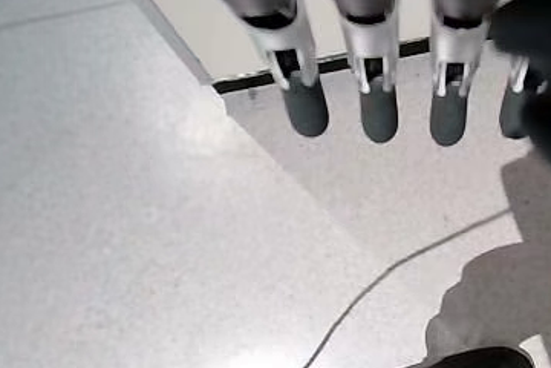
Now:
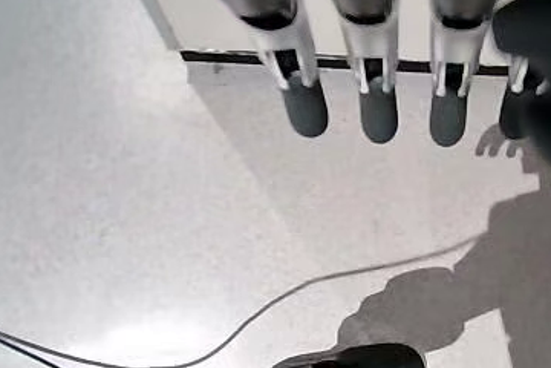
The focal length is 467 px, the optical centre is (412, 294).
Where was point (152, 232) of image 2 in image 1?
[222, 272]
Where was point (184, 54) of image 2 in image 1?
[217, 86]
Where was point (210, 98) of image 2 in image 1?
[252, 126]
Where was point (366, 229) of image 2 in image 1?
[435, 224]
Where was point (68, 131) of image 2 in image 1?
[124, 189]
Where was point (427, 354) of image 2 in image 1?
[528, 350]
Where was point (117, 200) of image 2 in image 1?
[183, 247]
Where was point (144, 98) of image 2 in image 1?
[189, 141]
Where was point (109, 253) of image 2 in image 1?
[185, 302]
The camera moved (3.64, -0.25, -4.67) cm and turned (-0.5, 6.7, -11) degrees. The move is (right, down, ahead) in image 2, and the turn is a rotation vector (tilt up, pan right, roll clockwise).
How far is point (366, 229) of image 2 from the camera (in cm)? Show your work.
Match in image 1: (435, 224)
Lens distortion: small
Without the rotation = (435, 224) rotated by (0.5, -6.7, 11) degrees = (394, 220)
Disparity in x = 394 - 366 = 28 px
Pixels from centre = 394 - 412 = -18 px
Depth = (focal length * move right - pixels from centre * move ahead) / disparity = (467 * 3.64 - (-18) * (-4.67)) / 28 = (1699.88 - 84.06) / 28 = 1615.82 / 28 = 57.7 cm
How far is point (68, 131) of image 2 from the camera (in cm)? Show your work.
Match in image 1: (124, 189)
Lens distortion: too large to triangulate
Depth: about 53.9 cm
